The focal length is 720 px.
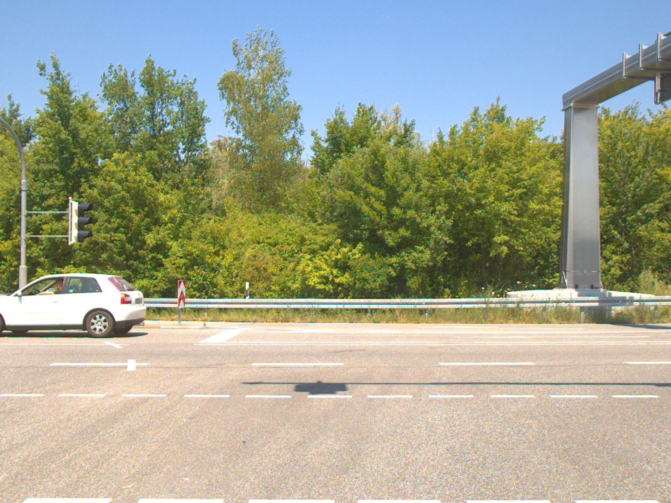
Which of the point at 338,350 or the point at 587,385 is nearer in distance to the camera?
the point at 587,385

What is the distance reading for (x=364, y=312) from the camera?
2510 centimetres

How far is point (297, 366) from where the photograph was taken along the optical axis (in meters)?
10.9

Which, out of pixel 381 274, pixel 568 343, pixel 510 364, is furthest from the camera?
pixel 381 274

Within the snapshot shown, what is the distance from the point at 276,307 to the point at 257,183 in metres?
14.3

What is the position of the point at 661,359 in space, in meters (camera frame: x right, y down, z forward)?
(5.23, 1.65, 11.72)

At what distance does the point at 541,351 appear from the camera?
13.2 m

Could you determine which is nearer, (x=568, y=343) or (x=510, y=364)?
(x=510, y=364)

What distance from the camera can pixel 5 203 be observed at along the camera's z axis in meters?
29.6

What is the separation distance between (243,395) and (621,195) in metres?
27.1

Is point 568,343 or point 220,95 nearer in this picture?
point 568,343

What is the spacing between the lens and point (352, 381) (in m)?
9.28

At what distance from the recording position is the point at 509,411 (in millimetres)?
7419

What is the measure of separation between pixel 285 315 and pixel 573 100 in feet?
42.9

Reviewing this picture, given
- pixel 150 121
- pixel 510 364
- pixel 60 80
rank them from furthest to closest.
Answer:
1. pixel 150 121
2. pixel 60 80
3. pixel 510 364

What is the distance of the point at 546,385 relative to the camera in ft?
29.3

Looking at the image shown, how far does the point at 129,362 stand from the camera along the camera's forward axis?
1127 cm

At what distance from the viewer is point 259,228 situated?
31.3 m

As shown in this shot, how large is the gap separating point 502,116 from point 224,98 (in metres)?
16.8

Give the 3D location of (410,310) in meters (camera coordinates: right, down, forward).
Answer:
(2.58, 1.92, 24.83)

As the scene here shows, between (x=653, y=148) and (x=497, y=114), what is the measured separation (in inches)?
291

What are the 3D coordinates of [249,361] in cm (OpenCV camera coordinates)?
(-139, 168, 1158)

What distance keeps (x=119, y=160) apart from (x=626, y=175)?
848 inches
